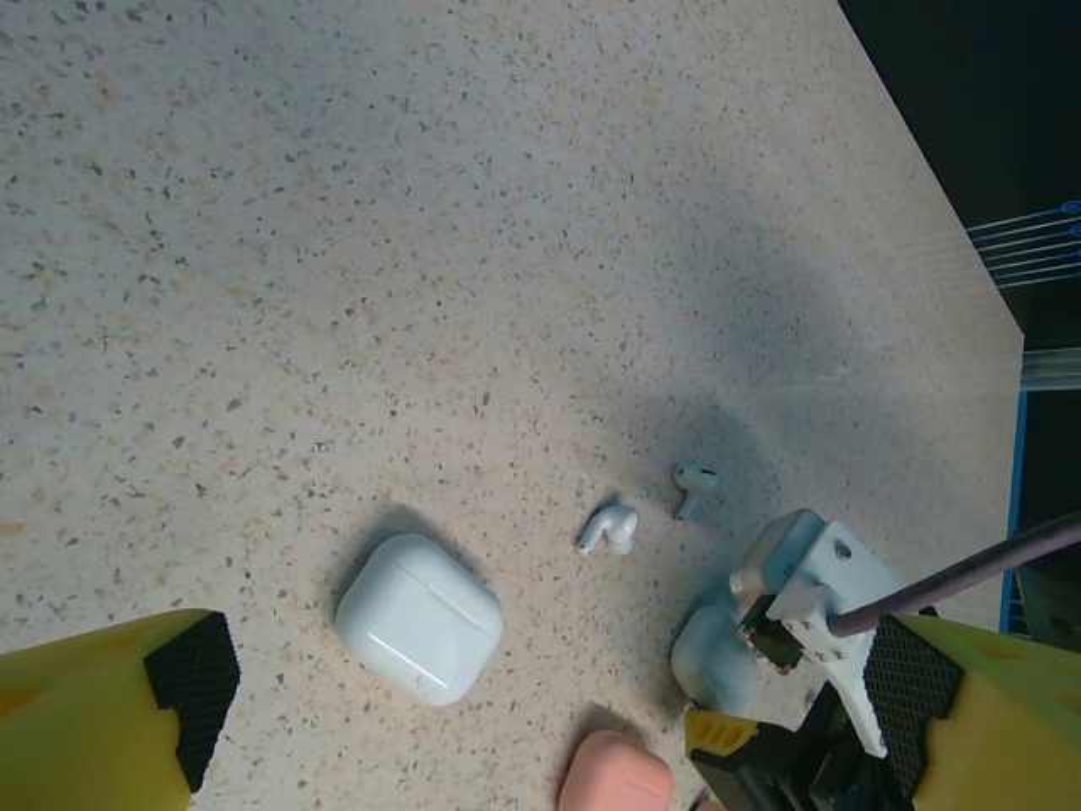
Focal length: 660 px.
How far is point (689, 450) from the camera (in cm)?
34.8
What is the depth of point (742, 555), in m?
0.38
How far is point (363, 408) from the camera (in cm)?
22.8
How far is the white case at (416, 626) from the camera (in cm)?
21.0
